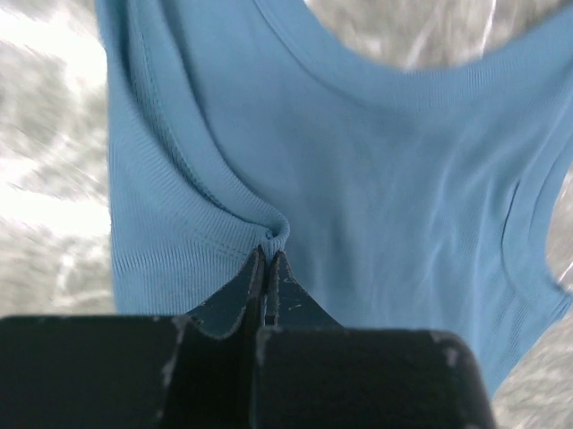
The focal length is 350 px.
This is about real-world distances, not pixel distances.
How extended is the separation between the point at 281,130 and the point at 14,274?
138 mm

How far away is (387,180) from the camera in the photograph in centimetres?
18.9

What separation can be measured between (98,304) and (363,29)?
182mm

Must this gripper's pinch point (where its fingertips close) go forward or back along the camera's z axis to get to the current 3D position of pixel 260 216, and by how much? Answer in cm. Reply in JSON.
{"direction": "forward", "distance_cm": 2.4}

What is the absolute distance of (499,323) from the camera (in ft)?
0.810

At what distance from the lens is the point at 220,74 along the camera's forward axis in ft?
0.500

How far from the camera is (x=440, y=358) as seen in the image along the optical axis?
0.032 m

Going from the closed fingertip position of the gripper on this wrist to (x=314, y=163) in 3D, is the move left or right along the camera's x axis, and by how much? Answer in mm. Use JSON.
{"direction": "right", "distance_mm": 21}

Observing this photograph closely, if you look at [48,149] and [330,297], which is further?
[330,297]

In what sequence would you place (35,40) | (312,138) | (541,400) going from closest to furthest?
(35,40) < (312,138) < (541,400)

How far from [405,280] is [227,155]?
0.424 ft

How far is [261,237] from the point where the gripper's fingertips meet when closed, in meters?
0.028

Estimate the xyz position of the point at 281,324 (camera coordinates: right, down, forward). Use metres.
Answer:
(-0.001, 0.023, 0.076)

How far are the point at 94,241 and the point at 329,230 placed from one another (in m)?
0.115

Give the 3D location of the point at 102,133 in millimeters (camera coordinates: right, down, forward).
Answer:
(-77, -35, 147)

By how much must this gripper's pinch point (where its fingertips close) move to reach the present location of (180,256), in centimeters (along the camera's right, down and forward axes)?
(-4.5, 0.2, 2.0)

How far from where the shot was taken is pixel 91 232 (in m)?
0.159

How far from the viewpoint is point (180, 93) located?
14.8 centimetres

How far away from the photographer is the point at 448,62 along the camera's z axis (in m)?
0.177

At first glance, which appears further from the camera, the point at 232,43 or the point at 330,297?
the point at 330,297

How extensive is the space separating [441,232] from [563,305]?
0.129 metres

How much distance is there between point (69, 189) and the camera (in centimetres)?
15.1

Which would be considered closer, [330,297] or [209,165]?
[209,165]

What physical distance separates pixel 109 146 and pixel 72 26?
0.046 meters

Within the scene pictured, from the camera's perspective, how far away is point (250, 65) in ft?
0.505

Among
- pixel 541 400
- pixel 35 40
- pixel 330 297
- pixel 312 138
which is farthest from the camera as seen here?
pixel 541 400

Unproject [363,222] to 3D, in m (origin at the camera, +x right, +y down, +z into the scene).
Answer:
(0.043, 0.003, 0.193)
